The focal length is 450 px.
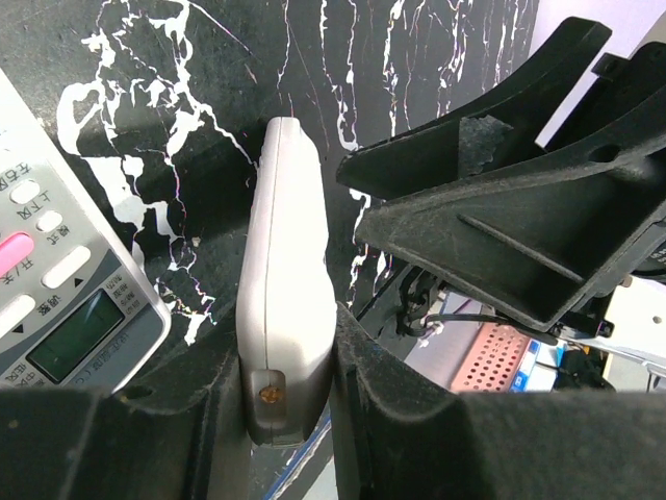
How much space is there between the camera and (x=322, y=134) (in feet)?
0.763

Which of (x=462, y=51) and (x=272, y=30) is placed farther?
(x=462, y=51)

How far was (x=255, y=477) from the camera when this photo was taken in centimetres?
28.6

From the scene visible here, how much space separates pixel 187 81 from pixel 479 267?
12.4 centimetres

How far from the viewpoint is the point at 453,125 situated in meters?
0.195

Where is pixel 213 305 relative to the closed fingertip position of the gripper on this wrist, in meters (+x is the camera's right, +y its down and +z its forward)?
(-0.040, 0.006, 0.051)

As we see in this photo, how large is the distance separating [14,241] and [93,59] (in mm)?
57

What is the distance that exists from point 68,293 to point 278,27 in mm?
131

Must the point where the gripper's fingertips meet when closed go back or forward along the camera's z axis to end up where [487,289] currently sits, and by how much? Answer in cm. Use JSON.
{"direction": "forward", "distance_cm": 2.4}

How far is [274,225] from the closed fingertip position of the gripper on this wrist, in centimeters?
4.5

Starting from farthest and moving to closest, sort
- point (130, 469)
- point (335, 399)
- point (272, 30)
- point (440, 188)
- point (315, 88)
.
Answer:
1. point (315, 88)
2. point (272, 30)
3. point (440, 188)
4. point (335, 399)
5. point (130, 469)

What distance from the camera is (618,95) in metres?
0.177

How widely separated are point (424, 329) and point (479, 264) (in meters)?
0.331

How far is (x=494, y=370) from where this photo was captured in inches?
30.58

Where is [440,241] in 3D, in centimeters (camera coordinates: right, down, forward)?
(3.8, -0.3, 16.4)

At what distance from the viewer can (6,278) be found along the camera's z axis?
10.4 centimetres

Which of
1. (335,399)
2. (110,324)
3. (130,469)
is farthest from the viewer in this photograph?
(110,324)

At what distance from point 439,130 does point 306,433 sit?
140mm

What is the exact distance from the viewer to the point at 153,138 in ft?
0.486

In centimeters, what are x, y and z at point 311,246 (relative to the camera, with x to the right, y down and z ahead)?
(-0.5, -0.1, 10.8)

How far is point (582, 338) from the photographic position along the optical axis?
1.290 feet

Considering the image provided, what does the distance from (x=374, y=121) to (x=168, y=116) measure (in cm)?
15.2

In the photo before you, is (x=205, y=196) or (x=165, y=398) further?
(x=205, y=196)

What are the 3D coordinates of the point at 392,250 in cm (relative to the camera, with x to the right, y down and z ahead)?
(2.1, 0.0, 16.5)

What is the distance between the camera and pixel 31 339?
11.5cm

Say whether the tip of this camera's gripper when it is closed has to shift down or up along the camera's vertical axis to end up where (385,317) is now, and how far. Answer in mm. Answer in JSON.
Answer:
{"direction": "down", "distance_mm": 40}

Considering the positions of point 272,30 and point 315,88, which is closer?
point 272,30
